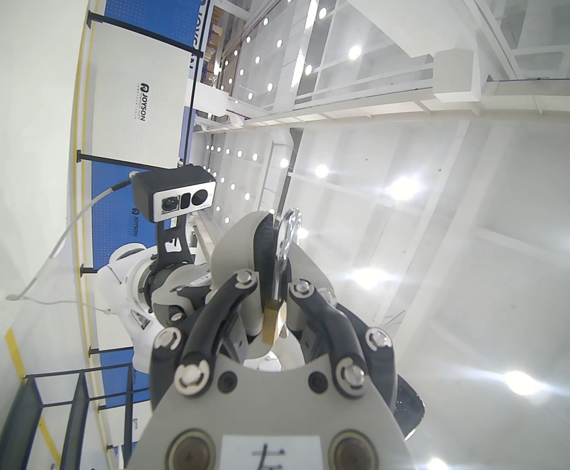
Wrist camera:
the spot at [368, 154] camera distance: 461.8 cm
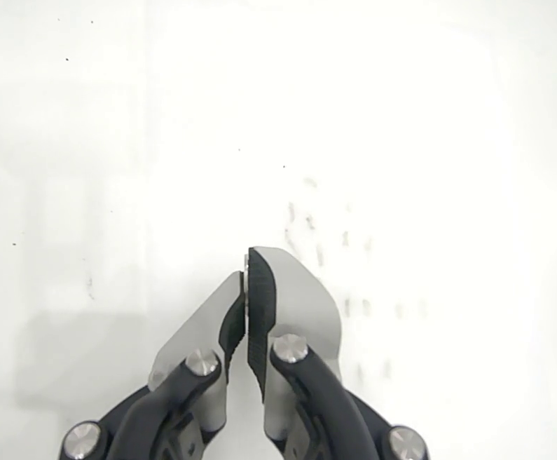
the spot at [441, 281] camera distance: 16.5 cm
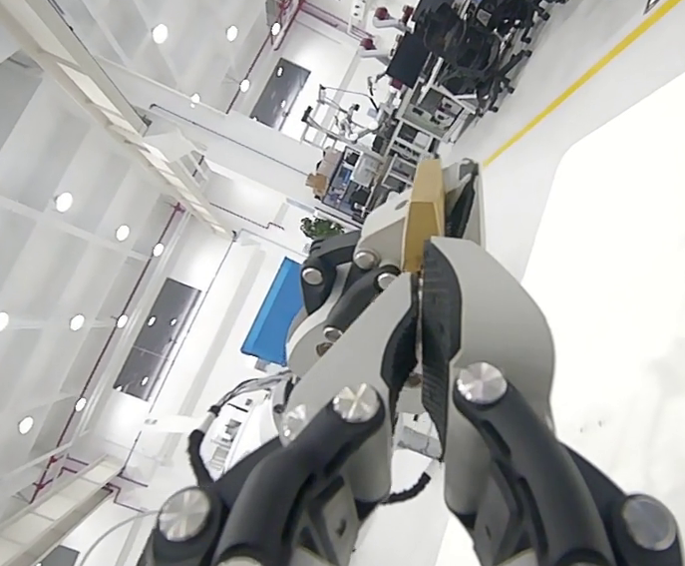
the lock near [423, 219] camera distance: 14.0 cm
